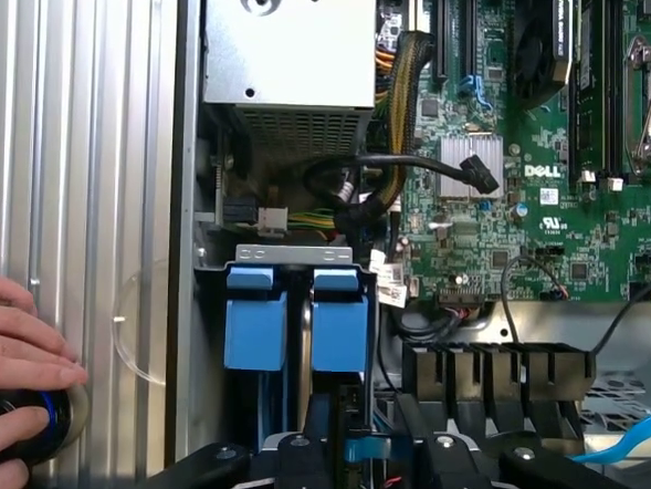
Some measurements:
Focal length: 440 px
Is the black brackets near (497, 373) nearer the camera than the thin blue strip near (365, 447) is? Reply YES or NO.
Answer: NO
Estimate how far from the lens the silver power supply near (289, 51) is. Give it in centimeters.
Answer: 15.9 centimeters
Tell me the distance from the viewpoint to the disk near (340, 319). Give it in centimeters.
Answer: 16.6 centimeters
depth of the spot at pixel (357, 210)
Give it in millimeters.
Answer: 237 millimeters
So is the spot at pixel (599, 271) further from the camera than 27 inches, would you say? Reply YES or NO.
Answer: NO
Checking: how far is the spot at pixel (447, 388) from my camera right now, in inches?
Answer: 9.2 inches
